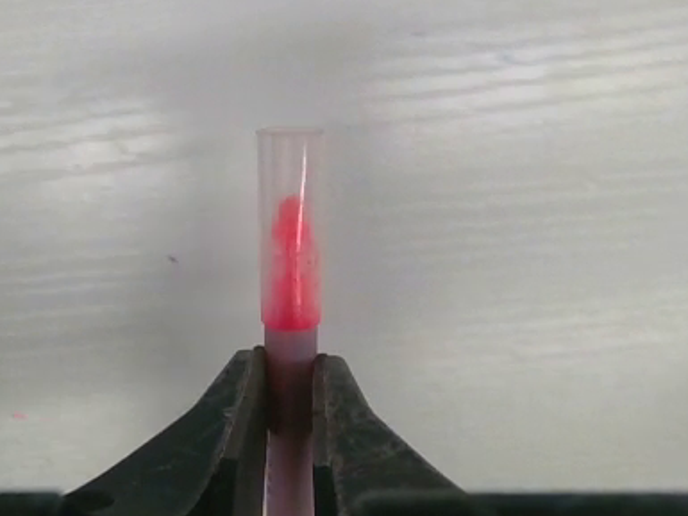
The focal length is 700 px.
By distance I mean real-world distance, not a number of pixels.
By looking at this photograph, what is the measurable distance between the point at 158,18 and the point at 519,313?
124 mm

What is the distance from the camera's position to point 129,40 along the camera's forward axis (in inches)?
6.70

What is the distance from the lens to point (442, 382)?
7.87 inches

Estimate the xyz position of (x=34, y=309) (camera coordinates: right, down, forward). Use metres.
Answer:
(-0.080, 0.013, 0.178)

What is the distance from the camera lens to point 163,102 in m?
0.174

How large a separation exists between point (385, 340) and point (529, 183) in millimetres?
58

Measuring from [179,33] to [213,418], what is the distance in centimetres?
10.8

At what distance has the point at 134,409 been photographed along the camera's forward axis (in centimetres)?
18.7

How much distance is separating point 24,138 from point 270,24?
67 mm

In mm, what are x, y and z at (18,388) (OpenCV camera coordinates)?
(-87, 35, 181)

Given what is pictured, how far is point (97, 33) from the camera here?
0.554 ft

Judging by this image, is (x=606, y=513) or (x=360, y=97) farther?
(x=360, y=97)

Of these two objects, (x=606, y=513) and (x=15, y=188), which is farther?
(x=15, y=188)

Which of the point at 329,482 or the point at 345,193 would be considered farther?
the point at 345,193

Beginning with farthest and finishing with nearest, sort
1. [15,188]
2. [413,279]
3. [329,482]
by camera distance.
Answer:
[413,279], [15,188], [329,482]

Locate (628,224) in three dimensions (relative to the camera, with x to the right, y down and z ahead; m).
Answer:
(0.080, -0.009, 0.200)

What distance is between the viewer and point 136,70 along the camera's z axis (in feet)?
0.564

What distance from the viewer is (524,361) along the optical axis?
7.98 inches

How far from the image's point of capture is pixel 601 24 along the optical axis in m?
0.188

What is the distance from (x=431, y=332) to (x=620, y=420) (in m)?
0.067

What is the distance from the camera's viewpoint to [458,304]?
19.6cm

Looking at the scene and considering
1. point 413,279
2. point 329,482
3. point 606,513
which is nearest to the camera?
point 606,513

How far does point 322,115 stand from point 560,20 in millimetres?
67
